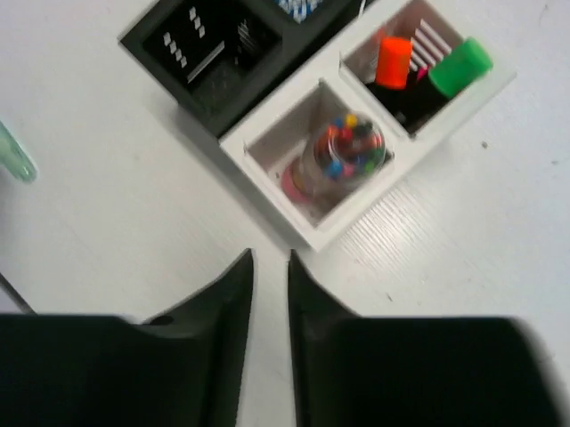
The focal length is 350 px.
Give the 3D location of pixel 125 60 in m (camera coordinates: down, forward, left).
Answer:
(-0.178, 0.389, 0.181)

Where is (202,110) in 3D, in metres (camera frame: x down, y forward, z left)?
(-0.078, 0.250, 0.060)

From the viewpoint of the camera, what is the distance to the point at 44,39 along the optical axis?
0.396m

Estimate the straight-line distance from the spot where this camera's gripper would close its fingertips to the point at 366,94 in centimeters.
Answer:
15.3

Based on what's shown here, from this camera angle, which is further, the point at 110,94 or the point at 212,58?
the point at 110,94

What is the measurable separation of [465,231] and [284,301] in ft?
0.668

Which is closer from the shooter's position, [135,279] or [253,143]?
[253,143]

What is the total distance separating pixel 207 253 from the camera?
1.236 feet

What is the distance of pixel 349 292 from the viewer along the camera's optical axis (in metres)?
0.367

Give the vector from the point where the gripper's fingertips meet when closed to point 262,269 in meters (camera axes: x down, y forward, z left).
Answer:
(0.037, 0.224, 0.018)

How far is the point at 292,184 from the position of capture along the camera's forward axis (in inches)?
11.91

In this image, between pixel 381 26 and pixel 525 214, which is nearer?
pixel 381 26

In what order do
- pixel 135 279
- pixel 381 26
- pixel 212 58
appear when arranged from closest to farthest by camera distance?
pixel 381 26
pixel 212 58
pixel 135 279

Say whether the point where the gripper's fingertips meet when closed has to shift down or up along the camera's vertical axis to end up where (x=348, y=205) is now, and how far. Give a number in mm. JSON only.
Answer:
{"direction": "up", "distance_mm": 26}

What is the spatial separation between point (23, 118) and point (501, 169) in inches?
20.91

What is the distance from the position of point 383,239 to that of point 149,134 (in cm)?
28.0

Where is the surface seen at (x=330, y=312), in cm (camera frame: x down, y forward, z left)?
(2.2, 8.3, -1.1)

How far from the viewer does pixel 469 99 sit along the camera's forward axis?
0.239m

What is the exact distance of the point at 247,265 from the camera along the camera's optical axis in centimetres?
13.0

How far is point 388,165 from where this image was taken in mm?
241

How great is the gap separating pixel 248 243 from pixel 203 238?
0.050 meters

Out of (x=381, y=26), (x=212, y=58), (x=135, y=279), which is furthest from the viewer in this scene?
(x=135, y=279)

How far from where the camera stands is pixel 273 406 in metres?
0.367

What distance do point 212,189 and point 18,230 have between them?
0.227 m

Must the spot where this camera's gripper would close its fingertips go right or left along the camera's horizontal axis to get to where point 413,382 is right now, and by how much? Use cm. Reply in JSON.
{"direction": "right", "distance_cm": 1.8}

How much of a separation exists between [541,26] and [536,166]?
0.494ft

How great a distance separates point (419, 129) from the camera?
24.3cm
